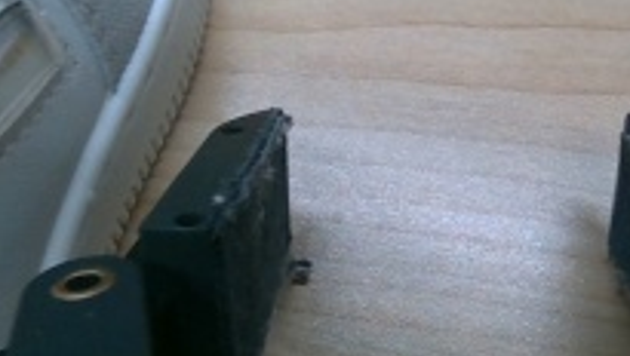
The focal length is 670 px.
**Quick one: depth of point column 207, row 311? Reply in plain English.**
Judging by eye, point column 207, row 311 is 69 mm from the camera.

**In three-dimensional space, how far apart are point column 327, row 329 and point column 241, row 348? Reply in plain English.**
distance from point column 327, row 329 to point column 241, row 348 is roughly 33 mm

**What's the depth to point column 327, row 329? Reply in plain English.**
The range from the camera to point column 327, row 329 is 104 mm.

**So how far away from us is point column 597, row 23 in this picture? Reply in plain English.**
The camera's distance to point column 597, row 23 comes out to 124 mm.

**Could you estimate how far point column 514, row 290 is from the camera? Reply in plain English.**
The photo places point column 514, row 290 at a depth of 103 mm.

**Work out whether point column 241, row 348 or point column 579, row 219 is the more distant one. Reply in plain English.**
Of the two, point column 241, row 348 and point column 579, row 219, the farther is point column 579, row 219.

